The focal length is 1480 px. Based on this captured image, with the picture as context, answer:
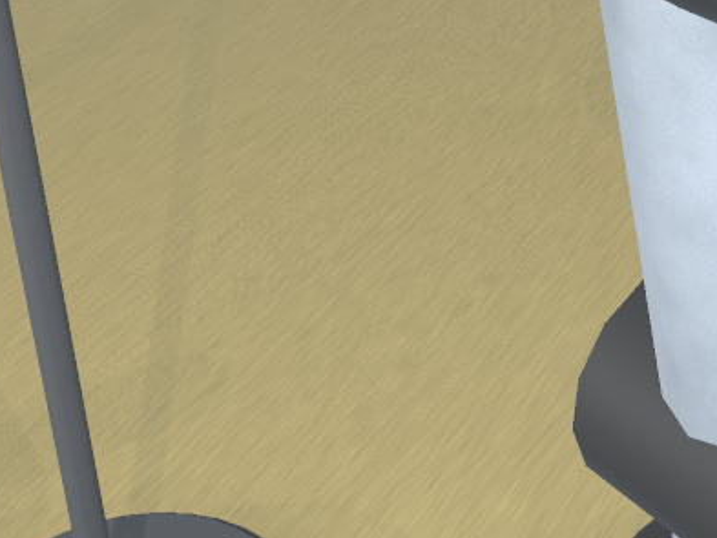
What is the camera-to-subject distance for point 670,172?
37.2 cm

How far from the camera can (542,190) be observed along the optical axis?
0.797 metres

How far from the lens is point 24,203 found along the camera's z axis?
473 millimetres

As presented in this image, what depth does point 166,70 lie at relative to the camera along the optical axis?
974mm

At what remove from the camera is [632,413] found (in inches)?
17.95

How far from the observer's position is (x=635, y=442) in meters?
0.457

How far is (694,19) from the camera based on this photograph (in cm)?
33.6
